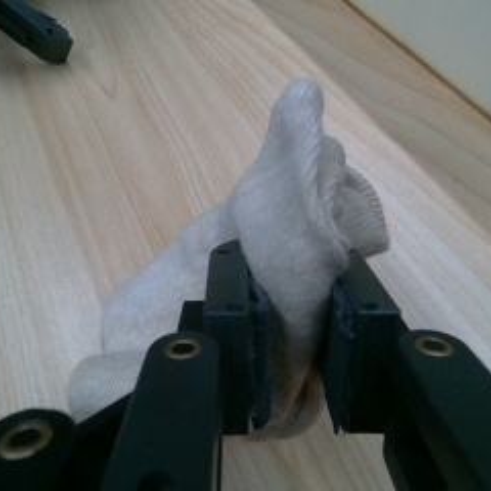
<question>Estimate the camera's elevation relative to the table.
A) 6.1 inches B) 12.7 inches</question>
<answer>A</answer>
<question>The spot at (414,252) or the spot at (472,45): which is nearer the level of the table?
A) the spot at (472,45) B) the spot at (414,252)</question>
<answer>B</answer>
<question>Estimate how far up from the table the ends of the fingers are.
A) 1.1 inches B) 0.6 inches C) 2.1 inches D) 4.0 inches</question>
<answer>C</answer>
